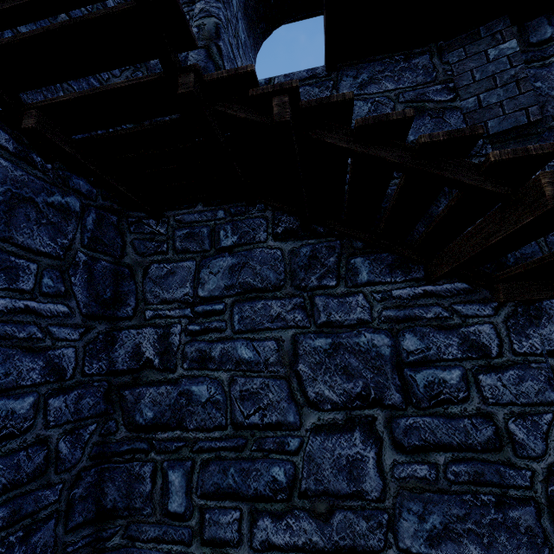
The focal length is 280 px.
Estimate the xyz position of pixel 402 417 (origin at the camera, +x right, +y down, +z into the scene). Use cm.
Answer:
(126, 141, 277)

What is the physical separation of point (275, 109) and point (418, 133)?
2.55 m

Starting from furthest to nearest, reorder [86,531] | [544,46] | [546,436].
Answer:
[544,46], [86,531], [546,436]

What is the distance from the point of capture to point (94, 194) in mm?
3527

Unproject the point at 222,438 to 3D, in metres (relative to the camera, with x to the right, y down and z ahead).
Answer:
(-0.59, 1.77, 3.04)

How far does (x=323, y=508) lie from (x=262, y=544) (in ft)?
2.33

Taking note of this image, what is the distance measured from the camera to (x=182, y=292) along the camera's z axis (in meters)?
3.52

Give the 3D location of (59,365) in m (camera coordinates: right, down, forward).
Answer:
(-2.24, 0.91, 2.85)

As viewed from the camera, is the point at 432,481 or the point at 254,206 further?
the point at 254,206

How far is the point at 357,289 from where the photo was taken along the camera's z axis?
3129 mm

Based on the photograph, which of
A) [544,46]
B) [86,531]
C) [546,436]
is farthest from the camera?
[544,46]

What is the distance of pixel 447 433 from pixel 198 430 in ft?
8.43

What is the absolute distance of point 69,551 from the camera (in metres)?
2.75

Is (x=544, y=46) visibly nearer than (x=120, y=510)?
No

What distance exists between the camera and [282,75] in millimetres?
3996

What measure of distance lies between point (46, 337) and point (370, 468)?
346cm

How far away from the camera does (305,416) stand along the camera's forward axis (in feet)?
9.62

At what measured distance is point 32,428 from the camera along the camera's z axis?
2.55 meters

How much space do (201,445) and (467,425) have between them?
2734mm

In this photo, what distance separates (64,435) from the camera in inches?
112

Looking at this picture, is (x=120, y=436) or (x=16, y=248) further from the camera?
(x=120, y=436)

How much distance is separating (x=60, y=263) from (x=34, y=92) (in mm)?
1785

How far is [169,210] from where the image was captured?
12.6 ft
